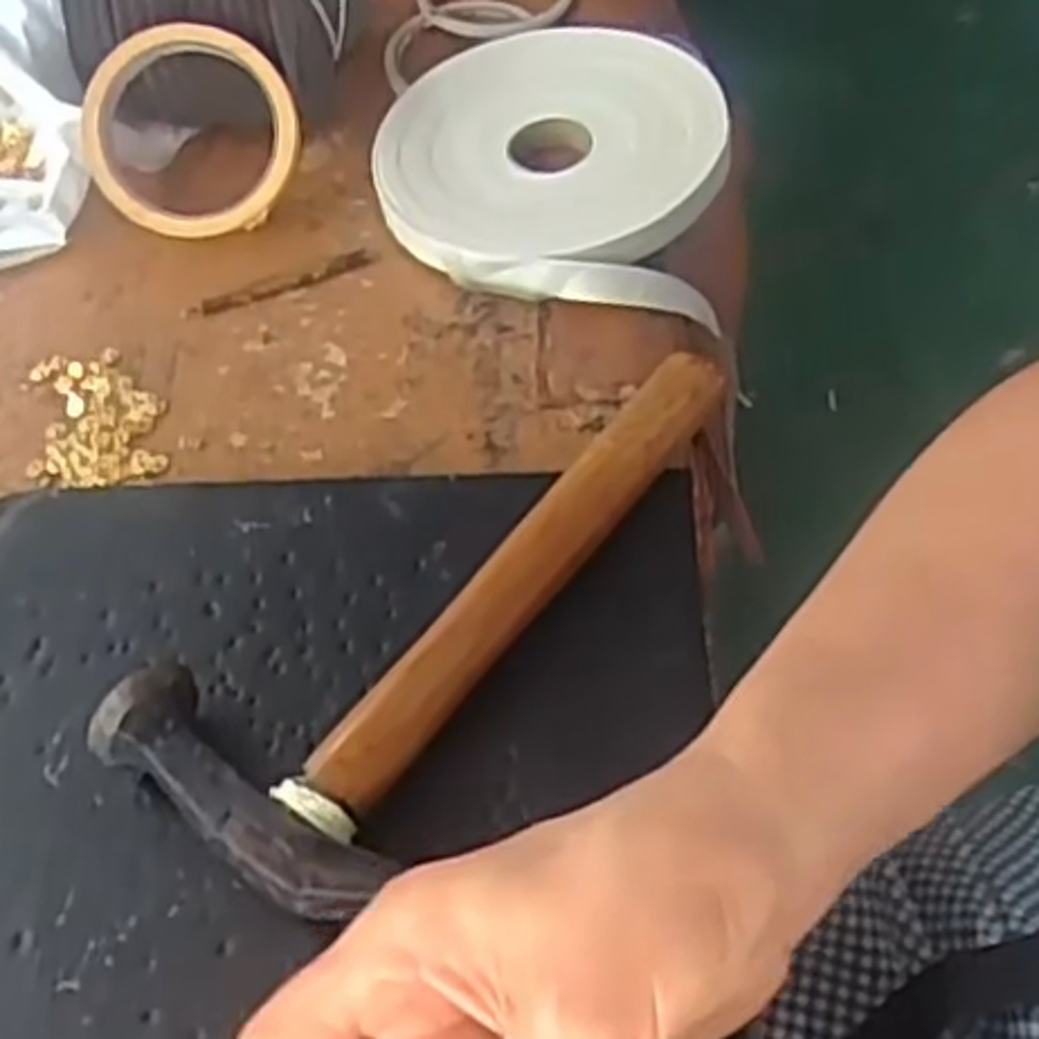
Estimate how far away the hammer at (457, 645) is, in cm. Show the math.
Edge pixels: (691, 351), (243, 880)
Actual size across the view ≈ 23.4 cm
Apparent size = sqrt((691 - 243)^2 + (880 - 351)^2) = 693 px
Focal length ≈ 1330 px
Distance = focal length * actual size / apparent size = 1330 * 23.4 / 693 = 44.9 cm
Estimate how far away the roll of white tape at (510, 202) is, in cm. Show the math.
Edge pixels: (371, 177), (727, 177)
Actual size across the view ≈ 16.5 cm
Apparent size = 727 - 371 = 356 px
Distance = focal length * actual size / apparent size = 1330 * 16.5 / 356 = 61.6 cm
